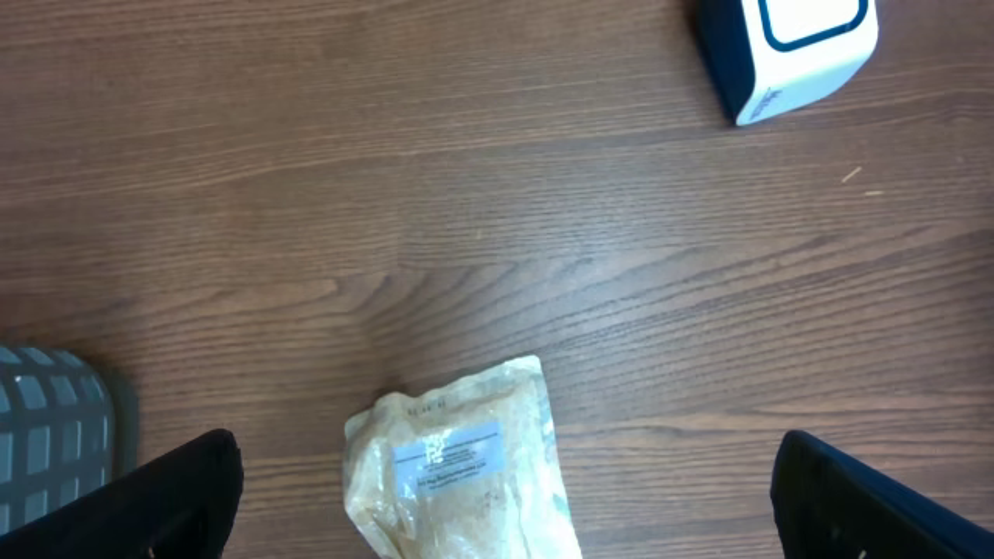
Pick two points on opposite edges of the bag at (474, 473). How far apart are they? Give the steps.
Real size ~ 14.0 cm
Edges: (345, 500), (557, 456)
Apparent size = sqrt((557 - 345)**2 + (500 - 456)**2) = 217 px
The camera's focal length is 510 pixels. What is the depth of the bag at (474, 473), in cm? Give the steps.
Distance = focal length * real size / apparent size = 510 * 14.0 / 217 = 32.9 cm
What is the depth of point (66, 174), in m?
0.38
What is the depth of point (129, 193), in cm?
37.3
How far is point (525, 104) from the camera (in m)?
0.38
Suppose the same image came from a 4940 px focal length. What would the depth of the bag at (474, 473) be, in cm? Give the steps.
Distance = focal length * real size / apparent size = 4940 * 14.0 / 217 = 318.7 cm
